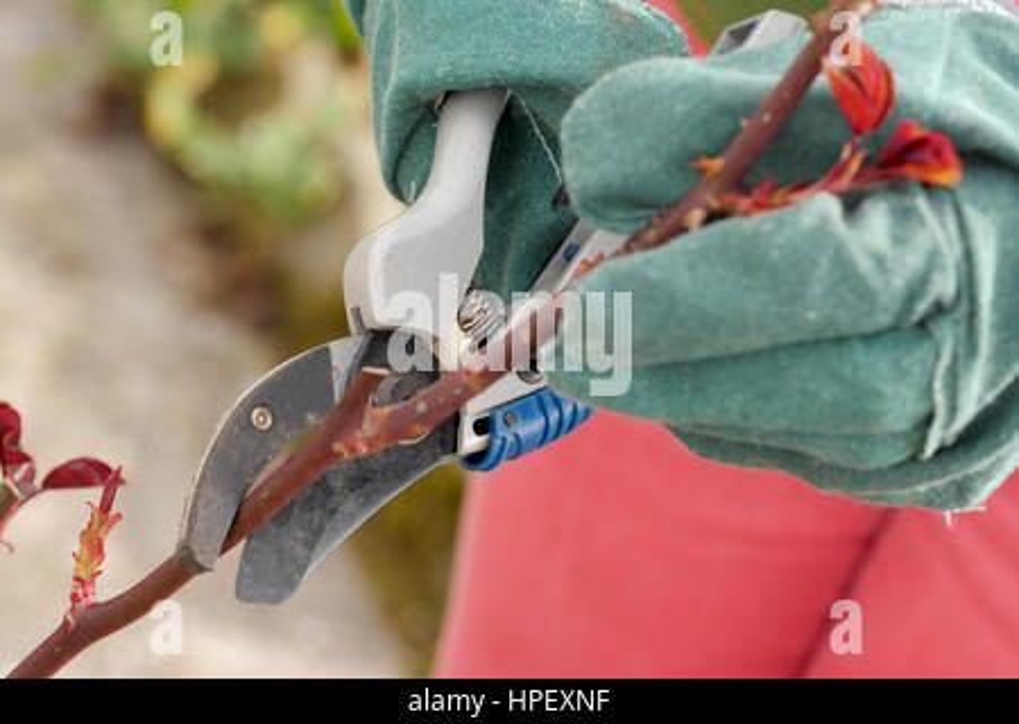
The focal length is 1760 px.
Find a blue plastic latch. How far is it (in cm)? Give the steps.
Pixel: (526, 428)
Edge pixels: (463, 462), (576, 401)
Size in the image = √((576 - 463)² + (462 - 401)²) = 128 px
Physical size ≈ 3.4 cm
Depth = focal length · physical size / size in the image = 1760 · 3.4 / 128 = 46.8 cm
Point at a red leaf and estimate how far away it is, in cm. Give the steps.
Pixel: (93, 548)
Edge pixels: (71, 625), (116, 469)
Size in the image = √((116 - 71)² + (625 - 469)²) = 162 px
Physical size ≈ 3.6 cm
Depth = focal length · physical size / size in the image = 1760 · 3.6 / 162 = 39.1 cm
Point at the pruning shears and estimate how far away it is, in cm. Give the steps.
Pixel: (377, 338)
Edge pixels: (209, 569), (771, 12)
Size in the image = √((771 - 209)² + (569 - 12)²) = 791 px
Physical size ≈ 19.7 cm
Depth = focal length · physical size / size in the image = 1760 · 19.7 / 791 = 43.8 cm
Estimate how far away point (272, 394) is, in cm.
42.5
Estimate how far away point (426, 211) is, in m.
0.44
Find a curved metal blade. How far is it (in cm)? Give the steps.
Pixel: (338, 501)
Edge pixels: (245, 600), (433, 376)
Size in the image = √((433 - 245)² + (600 - 376)²) = 292 px
Physical size ≈ 7.4 cm
Depth = focal length · physical size / size in the image = 1760 · 7.4 / 292 = 44.6 cm
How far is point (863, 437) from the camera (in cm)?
39.5
